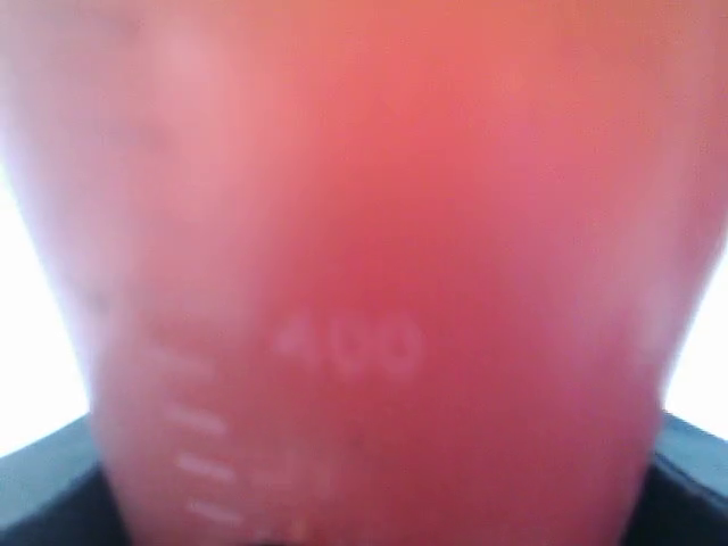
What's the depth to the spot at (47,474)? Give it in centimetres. 6.8
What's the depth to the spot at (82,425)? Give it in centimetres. 8.0
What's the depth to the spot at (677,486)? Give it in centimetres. 6.8
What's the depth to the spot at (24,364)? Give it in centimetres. 40.4
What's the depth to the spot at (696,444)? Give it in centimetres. 7.4
